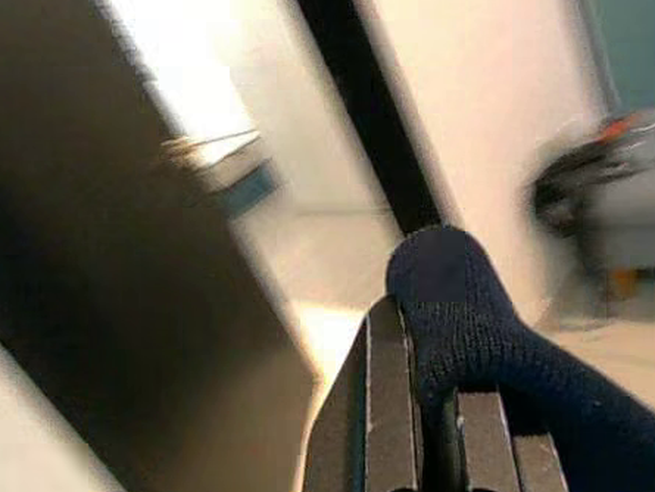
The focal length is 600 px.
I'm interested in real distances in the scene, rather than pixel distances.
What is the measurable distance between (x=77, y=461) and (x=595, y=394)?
2.610ft

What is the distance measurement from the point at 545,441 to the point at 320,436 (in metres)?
0.028

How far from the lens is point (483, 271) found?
3.82 inches

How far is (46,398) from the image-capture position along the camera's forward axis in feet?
2.433

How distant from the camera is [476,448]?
0.067 meters

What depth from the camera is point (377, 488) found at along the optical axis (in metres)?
0.065

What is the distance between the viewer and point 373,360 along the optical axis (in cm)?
7.9

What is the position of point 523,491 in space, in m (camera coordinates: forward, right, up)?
(0.066, 0.022, -0.028)

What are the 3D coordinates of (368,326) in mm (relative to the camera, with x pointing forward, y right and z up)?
(85, 6, -11)

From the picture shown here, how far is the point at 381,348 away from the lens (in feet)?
0.266

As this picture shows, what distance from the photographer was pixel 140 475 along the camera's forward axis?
33.41 inches

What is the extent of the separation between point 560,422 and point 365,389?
2.9 cm

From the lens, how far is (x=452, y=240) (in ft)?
0.363

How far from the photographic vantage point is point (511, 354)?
77 millimetres

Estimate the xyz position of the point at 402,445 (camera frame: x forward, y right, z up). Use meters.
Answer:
(0.068, 0.009, -0.023)
